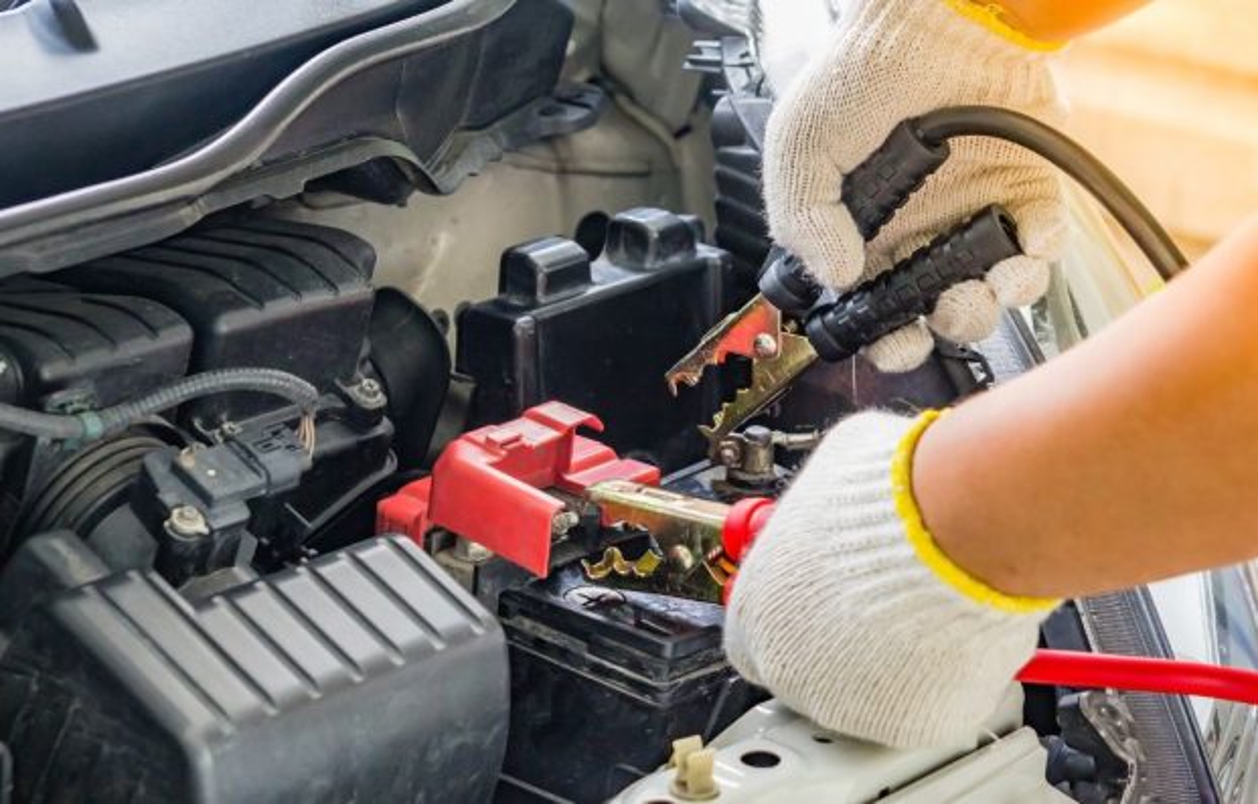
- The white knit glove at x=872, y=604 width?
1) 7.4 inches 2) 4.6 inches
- 2)
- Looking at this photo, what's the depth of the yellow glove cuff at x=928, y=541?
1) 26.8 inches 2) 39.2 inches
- 2)
